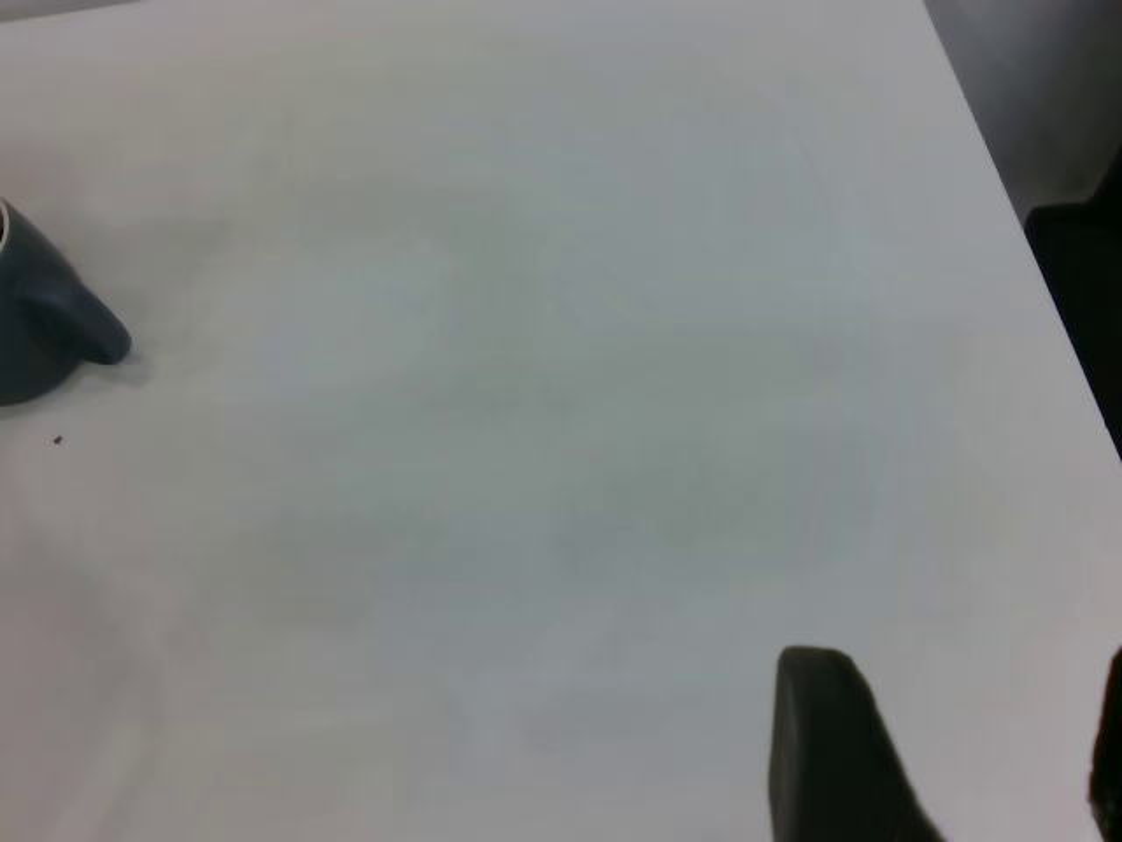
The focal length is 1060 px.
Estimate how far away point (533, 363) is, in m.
0.56
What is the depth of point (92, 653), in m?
0.49
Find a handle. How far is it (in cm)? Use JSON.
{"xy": [63, 302], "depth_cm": 51.9}
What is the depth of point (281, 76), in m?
0.68
